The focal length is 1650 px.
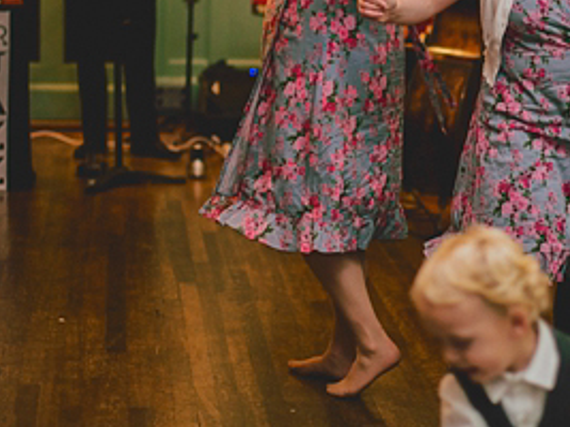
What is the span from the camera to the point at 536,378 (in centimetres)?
201

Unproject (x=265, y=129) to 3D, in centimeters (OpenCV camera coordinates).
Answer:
(-5, -20, 395)

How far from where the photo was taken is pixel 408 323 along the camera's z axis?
4768mm

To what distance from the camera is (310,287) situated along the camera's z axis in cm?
520

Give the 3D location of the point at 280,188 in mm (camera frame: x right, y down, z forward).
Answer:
(-10, -58, 3917)

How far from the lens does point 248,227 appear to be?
3.96m

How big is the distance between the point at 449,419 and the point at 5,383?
236 cm

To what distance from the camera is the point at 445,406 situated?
2.07 m

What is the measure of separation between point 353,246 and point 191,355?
0.77 m

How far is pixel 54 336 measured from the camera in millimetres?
4647

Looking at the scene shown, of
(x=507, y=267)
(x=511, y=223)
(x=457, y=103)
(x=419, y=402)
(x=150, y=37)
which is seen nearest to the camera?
(x=507, y=267)

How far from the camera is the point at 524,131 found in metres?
3.38

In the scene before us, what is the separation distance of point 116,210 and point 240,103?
1.56m

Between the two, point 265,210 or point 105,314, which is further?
point 105,314

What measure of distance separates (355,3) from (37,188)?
3194 millimetres

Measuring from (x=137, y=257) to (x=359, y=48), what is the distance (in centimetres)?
197

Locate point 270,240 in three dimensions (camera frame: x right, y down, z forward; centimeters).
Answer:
(-3, 6, 392)

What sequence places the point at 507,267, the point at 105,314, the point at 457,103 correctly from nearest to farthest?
the point at 507,267
the point at 105,314
the point at 457,103

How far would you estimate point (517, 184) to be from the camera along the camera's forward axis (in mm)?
3367

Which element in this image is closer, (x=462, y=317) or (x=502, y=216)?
(x=462, y=317)

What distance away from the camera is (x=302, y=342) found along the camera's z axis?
15.1 ft

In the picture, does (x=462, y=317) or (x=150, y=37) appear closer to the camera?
(x=462, y=317)

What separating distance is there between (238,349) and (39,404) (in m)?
0.67
